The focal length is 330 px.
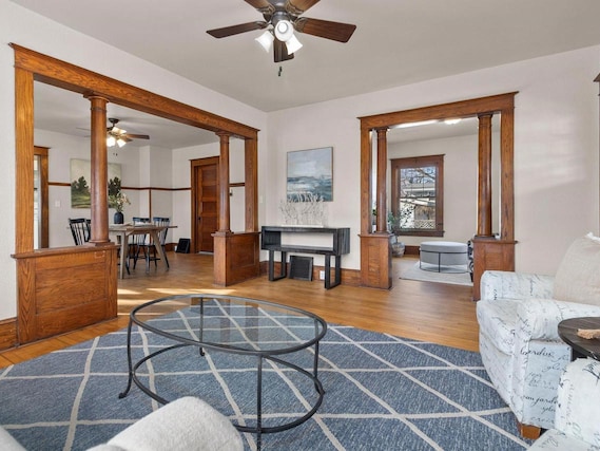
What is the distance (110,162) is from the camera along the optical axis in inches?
292

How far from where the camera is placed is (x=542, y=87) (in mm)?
3615

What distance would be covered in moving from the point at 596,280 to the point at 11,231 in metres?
3.75

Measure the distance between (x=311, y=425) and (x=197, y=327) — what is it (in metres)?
1.20

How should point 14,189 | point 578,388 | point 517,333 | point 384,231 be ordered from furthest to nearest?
point 384,231 → point 14,189 → point 517,333 → point 578,388

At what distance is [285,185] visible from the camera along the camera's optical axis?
5.38 meters

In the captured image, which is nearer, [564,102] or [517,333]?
[517,333]

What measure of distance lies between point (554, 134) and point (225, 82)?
149 inches

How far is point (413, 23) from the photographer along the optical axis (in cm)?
293

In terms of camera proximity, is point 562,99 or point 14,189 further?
point 562,99

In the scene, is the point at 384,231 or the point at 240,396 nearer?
the point at 240,396

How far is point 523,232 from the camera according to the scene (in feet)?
12.2

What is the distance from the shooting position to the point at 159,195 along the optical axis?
817 centimetres

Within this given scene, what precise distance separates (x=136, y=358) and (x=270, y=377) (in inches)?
38.6

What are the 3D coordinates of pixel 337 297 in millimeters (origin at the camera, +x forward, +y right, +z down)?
(4050, 456, 871)

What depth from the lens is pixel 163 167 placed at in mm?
8247

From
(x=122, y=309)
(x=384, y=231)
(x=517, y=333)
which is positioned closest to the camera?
(x=517, y=333)

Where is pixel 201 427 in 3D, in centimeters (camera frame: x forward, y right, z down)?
(64, -19, 39)

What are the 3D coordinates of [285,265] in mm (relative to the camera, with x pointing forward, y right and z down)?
(5216, -236, 629)

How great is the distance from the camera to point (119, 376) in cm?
203

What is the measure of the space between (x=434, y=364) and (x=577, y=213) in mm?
2557

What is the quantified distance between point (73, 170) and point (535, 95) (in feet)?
25.8

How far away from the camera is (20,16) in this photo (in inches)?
102
